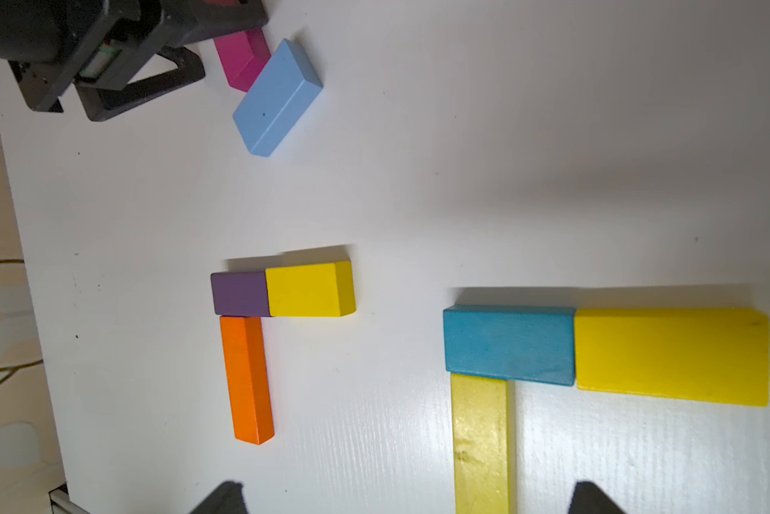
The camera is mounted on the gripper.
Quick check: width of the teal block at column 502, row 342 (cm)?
~3.0 cm
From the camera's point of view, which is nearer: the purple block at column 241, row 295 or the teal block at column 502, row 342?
the teal block
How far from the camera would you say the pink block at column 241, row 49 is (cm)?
~22.3 cm
